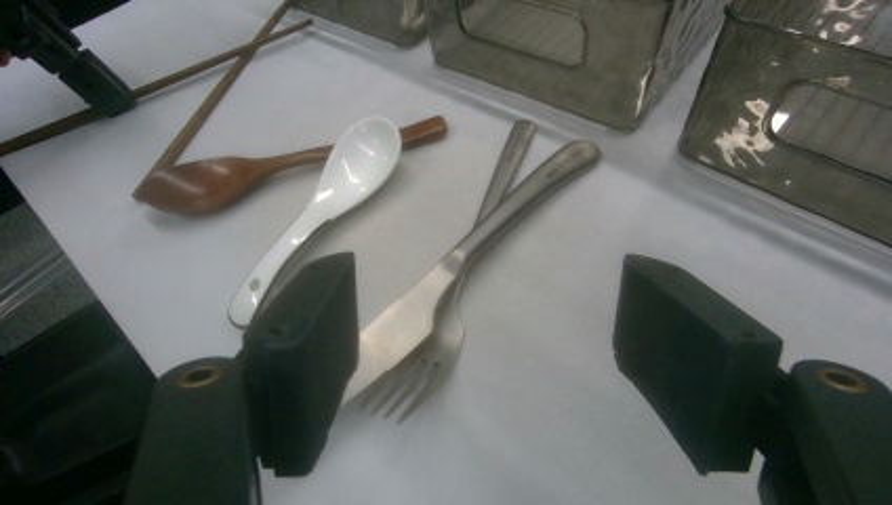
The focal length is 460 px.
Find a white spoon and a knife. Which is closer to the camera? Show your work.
White spoon: at (360, 163), depth ≈ 25.4 cm
Knife: at (400, 329), depth ≈ 19.5 cm
Comparison: 19.5 < 25.4
Closer to the camera: knife
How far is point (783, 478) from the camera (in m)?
0.063
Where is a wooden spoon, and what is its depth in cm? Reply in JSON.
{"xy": [196, 186], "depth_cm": 25.8}
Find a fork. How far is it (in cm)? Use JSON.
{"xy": [421, 369], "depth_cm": 19.5}
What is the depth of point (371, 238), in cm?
24.1
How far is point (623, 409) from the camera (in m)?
0.178
